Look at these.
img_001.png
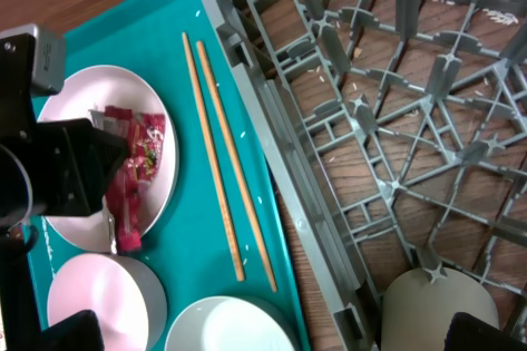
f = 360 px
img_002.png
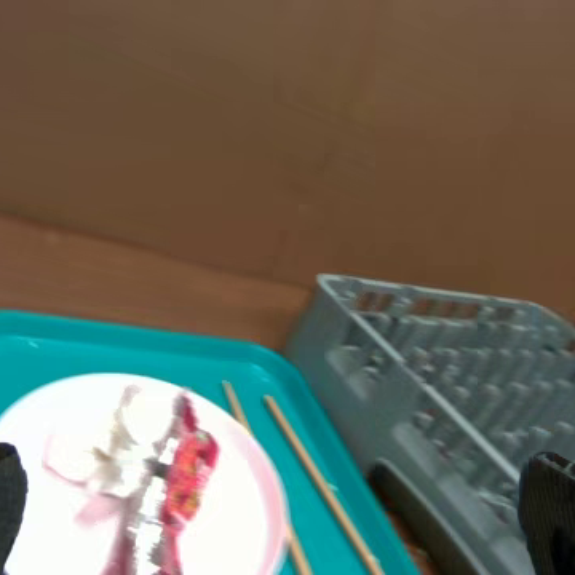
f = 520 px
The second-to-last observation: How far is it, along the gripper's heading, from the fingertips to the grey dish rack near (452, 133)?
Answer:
185 millimetres
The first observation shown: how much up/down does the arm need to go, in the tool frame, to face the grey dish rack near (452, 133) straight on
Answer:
Up by 7 millimetres
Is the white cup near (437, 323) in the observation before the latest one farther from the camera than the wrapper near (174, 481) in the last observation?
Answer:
No
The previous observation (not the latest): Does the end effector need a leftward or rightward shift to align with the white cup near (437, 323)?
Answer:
Right
